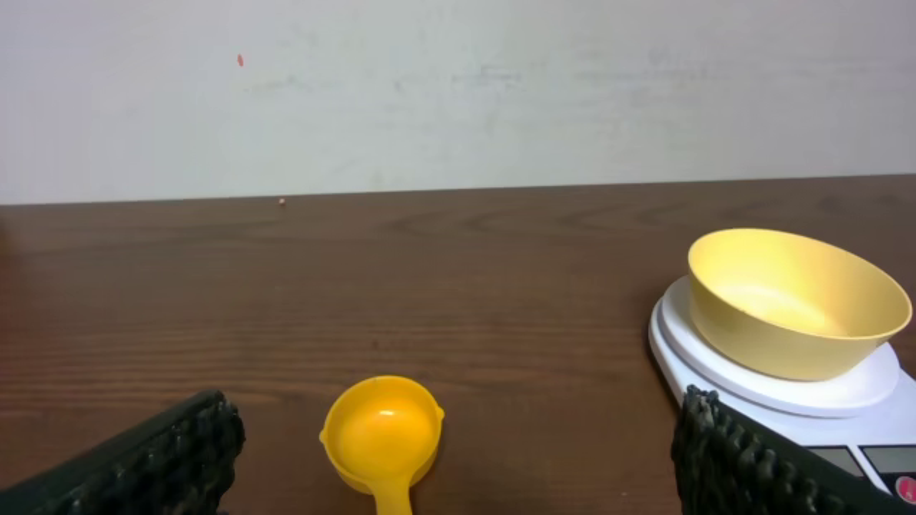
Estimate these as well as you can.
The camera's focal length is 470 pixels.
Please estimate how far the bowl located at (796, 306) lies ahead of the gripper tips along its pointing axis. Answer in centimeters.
About 20 cm.
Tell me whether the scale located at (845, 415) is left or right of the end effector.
I'd say right.
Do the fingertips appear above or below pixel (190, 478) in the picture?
In the picture, the fingertips are above pixel (190, 478).
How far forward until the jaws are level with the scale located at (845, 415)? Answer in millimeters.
About 128 mm.
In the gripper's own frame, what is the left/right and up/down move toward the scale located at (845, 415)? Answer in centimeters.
It's 22 cm right and 13 cm down in the gripper's frame.
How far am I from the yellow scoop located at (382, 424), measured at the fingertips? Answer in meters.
Distance is 0.20 m.
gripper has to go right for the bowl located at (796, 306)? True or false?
true
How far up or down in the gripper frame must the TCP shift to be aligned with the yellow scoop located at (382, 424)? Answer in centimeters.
It's 14 cm down.
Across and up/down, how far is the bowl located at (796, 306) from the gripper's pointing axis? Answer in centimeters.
The alignment correction needed for the bowl located at (796, 306) in the gripper frame is 24 cm right and 10 cm down.
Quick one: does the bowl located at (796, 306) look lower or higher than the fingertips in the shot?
In the shot, the bowl located at (796, 306) appears higher than the fingertips.
